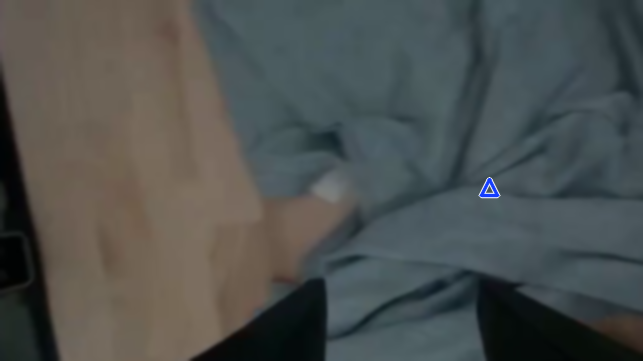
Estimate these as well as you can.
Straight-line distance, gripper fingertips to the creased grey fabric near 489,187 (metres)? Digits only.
0.155
